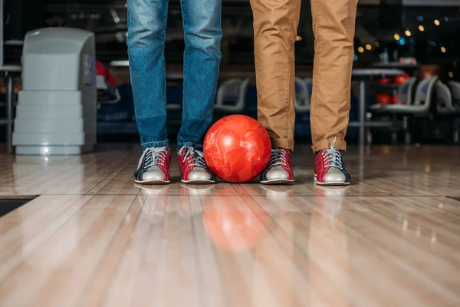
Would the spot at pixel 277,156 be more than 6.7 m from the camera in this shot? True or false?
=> false
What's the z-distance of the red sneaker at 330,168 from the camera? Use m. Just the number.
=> 2.97
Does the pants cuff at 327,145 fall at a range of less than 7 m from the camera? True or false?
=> true
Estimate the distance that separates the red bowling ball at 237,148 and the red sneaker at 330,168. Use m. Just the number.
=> 0.32
